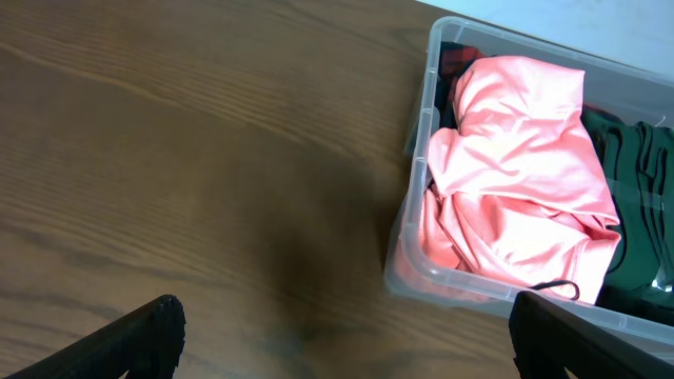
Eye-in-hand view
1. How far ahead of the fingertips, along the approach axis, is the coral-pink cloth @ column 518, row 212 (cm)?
13.8
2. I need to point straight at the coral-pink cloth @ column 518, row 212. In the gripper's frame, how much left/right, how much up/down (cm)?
right: 12.6, then down: 4.7
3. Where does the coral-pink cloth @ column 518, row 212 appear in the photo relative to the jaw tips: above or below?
above
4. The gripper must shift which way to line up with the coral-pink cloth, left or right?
right
